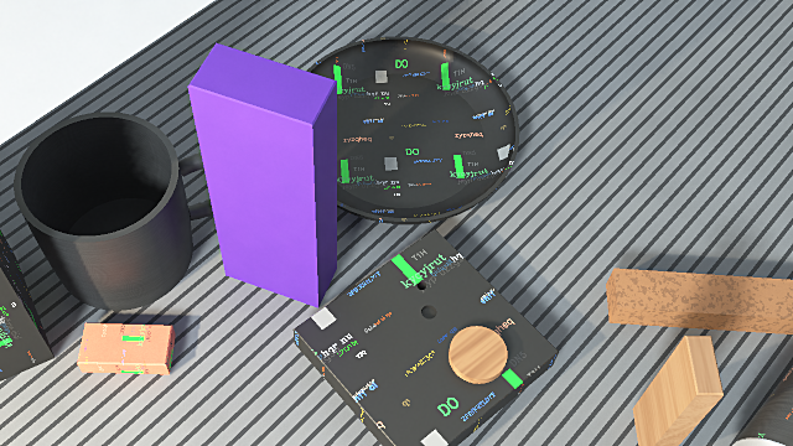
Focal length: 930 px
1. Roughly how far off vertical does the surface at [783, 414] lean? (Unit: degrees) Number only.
40
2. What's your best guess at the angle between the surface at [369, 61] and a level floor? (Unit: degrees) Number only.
32
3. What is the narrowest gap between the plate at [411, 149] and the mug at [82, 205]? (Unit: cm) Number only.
4
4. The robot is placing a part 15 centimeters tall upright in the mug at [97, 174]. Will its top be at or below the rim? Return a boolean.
False
